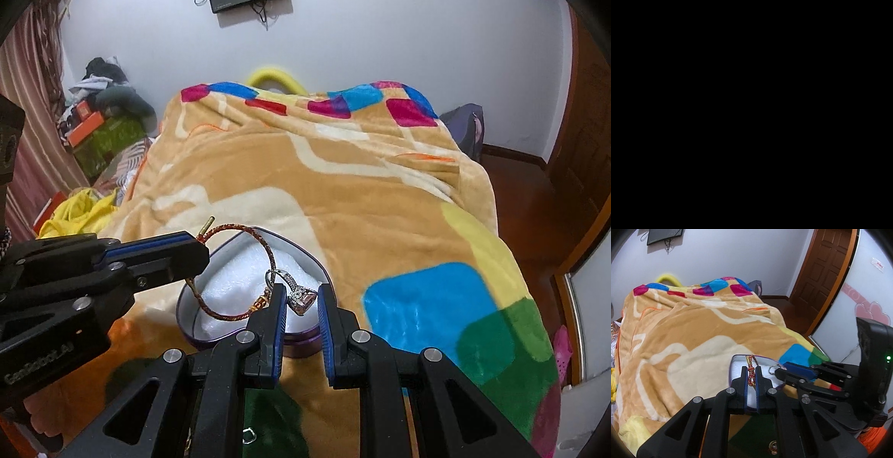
Of the wooden door at (x=822, y=269) and the surface at (x=753, y=376), the camera is closer to the surface at (x=753, y=376).
The actual distance between the surface at (x=753, y=376) and the surface at (x=724, y=259) is close to 134.6 cm.
The image puts the surface at (x=775, y=339) at a depth of 26.7 cm.
The camera sees the surface at (x=737, y=299) at a depth of 53.2 cm.
